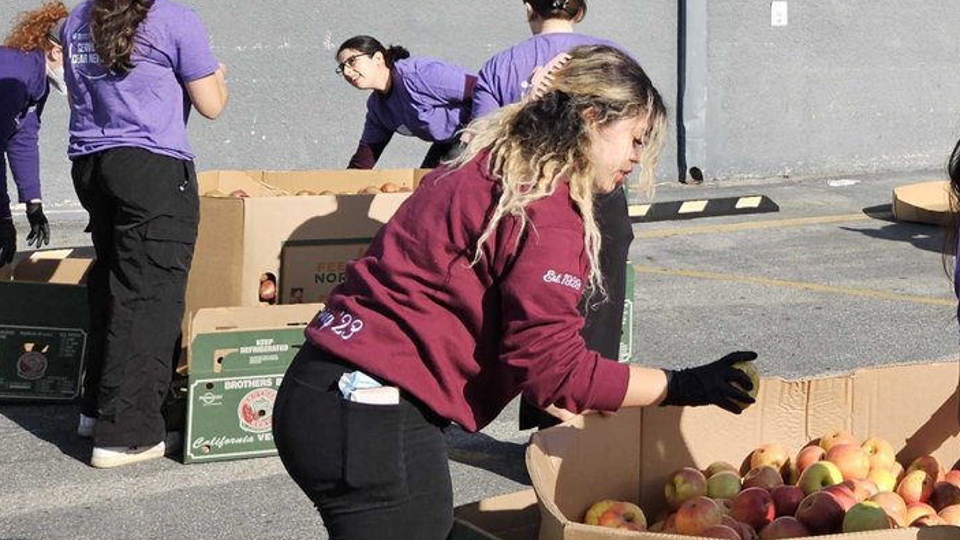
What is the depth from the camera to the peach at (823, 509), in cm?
320.3
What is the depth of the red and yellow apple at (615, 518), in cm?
317.2
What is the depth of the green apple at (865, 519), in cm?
311.7
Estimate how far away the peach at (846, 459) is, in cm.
354.3
